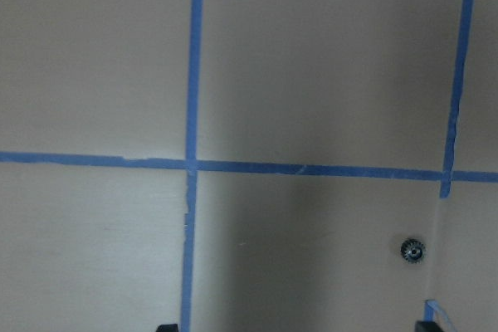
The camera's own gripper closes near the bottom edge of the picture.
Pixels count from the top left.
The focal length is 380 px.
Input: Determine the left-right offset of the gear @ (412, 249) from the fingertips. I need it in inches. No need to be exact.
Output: The side offset from the fingertips to the gear @ (412, 249) works out to 5 inches right.
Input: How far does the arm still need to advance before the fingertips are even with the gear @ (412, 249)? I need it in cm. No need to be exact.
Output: Along the gripper's pointing direction, the gear @ (412, 249) lies ahead of the fingertips by 17 centimeters.
